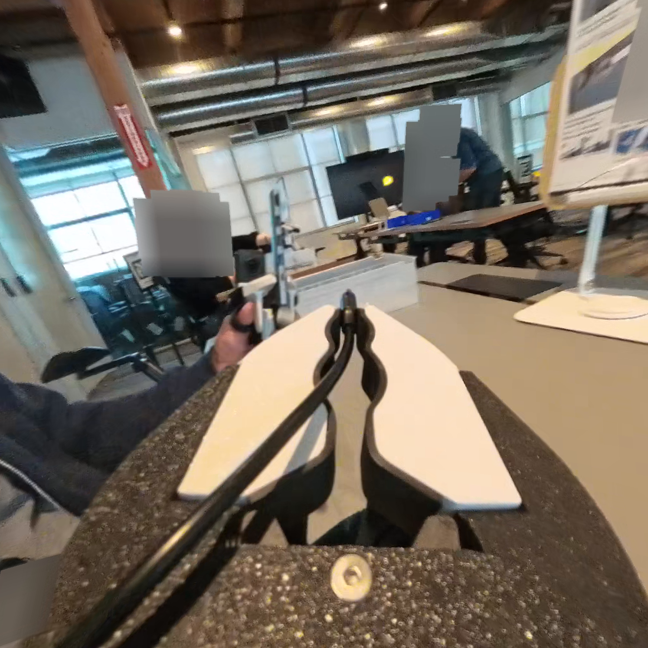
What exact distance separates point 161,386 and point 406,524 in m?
0.474

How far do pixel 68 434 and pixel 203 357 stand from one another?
0.587 ft

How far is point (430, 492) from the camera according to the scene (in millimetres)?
63

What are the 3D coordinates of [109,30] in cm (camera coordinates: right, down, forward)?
(-195.9, -270.9, 347.6)

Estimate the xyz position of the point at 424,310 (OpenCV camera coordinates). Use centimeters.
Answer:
(21.3, -2.5, 70.9)

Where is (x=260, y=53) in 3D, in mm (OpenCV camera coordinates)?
(-749, -3318, 4466)

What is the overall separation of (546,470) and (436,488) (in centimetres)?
2.4

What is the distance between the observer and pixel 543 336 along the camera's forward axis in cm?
46.0

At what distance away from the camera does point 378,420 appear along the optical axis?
3.10 inches

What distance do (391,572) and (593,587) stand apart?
3.2 centimetres

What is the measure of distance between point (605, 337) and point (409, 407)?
0.472 metres

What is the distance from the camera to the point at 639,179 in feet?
1.413

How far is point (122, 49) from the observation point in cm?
374.2

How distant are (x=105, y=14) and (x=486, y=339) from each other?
4409mm

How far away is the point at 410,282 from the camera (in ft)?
2.460

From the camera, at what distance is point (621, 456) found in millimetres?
250

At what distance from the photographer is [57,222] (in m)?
4.853

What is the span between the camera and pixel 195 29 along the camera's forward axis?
389.3 centimetres
